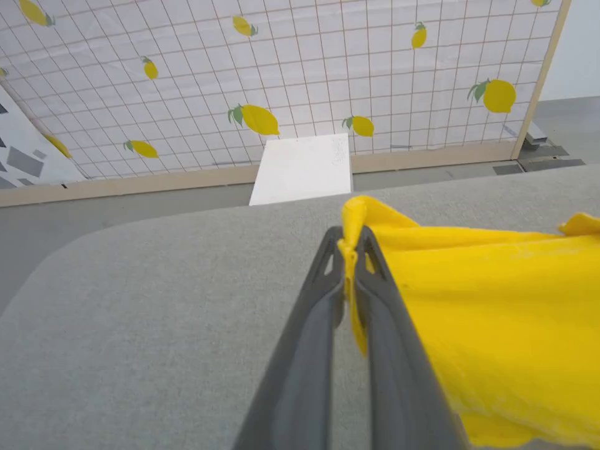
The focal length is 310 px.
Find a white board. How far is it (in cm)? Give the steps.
Location: (304, 169)
Edge pixels: (257, 173), (350, 164)
Size in pixels = √((350 - 257)² + (173 - 164)²) = 93 px
Physical size ≈ 21.9 cm
Depth = focal length × physical size / size in pixels = 310 × 21.9 / 93 = 73.0 cm
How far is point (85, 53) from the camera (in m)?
0.63
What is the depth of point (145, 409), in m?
0.20
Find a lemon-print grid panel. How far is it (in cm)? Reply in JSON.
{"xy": [314, 74], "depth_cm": 68.2}
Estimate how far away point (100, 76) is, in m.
0.67
